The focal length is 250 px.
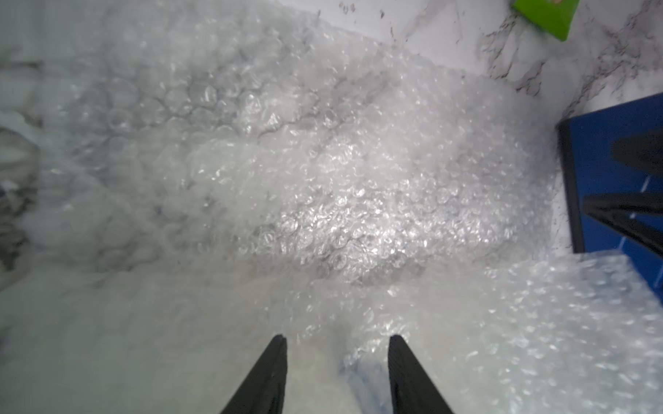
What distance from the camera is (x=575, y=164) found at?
194 mm

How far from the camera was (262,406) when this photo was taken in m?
0.068

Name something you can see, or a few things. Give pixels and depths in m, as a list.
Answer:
- wrap [318, 175]: 0.128 m

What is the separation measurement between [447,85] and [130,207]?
184 millimetres

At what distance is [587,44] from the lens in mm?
220

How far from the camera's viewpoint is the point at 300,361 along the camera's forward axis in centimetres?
12.5

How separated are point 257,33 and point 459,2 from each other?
0.457ft

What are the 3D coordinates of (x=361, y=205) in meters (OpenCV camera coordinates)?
(0.017, -0.001, 0.137)

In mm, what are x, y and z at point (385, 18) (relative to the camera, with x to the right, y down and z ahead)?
(32, -103, 144)

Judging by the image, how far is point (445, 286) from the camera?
0.157 meters

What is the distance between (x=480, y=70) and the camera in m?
0.171

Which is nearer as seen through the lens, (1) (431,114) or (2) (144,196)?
(2) (144,196)

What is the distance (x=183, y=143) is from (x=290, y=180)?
0.159 ft

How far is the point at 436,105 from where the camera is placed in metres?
0.156

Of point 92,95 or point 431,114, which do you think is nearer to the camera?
point 92,95

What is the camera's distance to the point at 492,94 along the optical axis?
17.5 centimetres

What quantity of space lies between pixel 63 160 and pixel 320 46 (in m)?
0.119

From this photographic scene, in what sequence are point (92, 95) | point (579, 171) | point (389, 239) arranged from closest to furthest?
point (92, 95), point (389, 239), point (579, 171)
